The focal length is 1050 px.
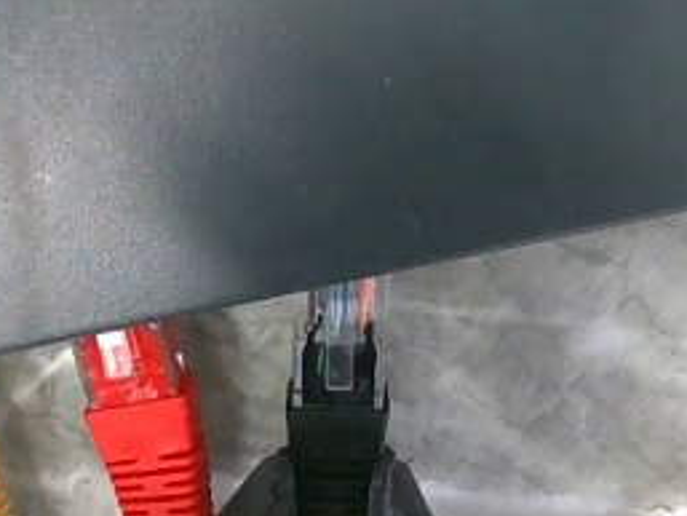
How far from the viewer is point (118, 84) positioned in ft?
0.383

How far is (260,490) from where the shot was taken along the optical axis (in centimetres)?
12.4

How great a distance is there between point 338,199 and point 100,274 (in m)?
0.029

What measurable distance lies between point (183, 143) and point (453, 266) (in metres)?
0.044

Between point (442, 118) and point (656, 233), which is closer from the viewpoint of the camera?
point (442, 118)

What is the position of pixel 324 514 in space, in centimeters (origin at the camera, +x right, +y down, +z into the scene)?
(-0.2, 3.2, 13.1)

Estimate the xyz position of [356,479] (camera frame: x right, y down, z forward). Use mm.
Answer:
(2, 29, 137)

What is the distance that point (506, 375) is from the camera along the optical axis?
0.149 m

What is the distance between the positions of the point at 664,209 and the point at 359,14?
41 mm

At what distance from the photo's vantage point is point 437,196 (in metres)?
0.120

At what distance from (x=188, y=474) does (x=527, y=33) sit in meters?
0.071

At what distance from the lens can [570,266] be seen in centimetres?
14.5

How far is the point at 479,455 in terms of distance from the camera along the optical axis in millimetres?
153

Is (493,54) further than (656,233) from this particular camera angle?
No

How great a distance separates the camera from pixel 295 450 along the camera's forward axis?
139mm

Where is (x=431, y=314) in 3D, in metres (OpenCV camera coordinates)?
(0.012, 0.008, 0.147)

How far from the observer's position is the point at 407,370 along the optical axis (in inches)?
5.87

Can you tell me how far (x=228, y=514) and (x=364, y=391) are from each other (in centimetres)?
3.0

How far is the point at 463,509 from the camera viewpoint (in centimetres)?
15.5
